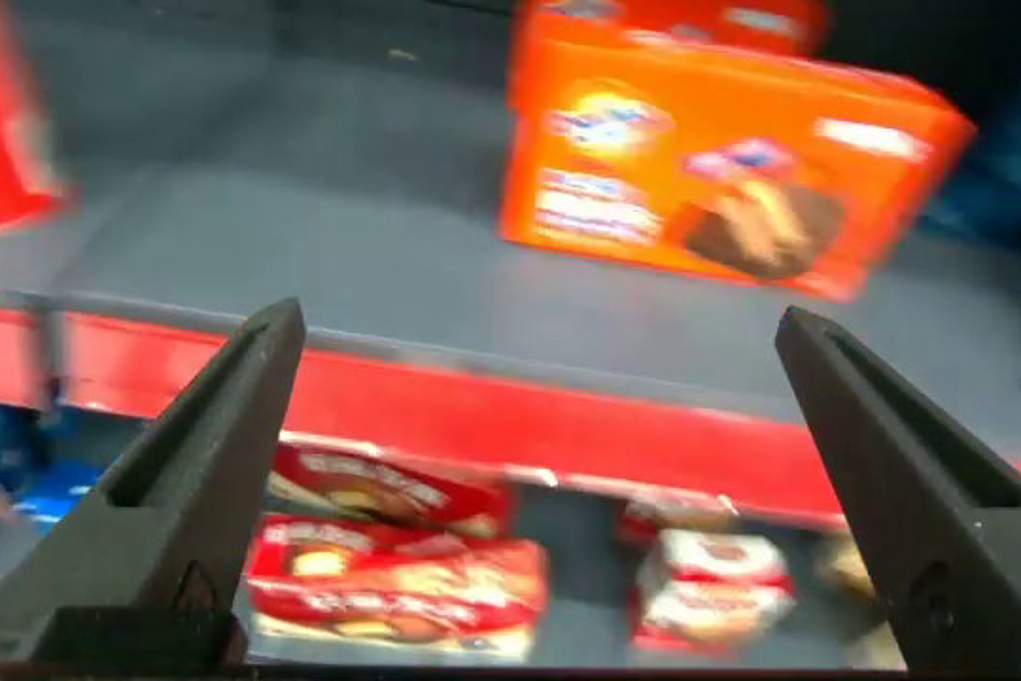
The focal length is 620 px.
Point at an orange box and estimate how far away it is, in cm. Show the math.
Location: (728, 163)
Edges: (715, 274), (755, 52)
Size in pixels = √((755 - 715)² + (274 - 52)²) = 226 px
Actual size ≈ 10.7 cm
Depth = focal length · actual size / size in pixels = 620 · 10.7 / 226 = 29.4 cm
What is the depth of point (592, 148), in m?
0.298
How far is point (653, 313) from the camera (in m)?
0.304
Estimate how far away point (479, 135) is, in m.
0.416
